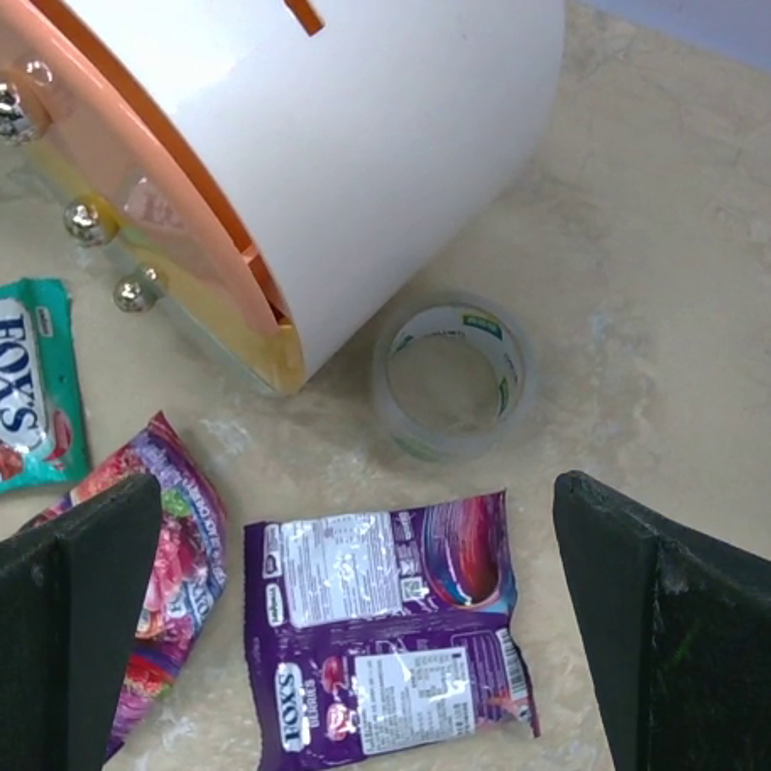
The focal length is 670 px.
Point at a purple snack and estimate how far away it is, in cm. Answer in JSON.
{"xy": [384, 665], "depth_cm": 35.3}
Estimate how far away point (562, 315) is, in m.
0.443
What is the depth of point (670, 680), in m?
0.094
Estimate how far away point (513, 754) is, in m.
0.371
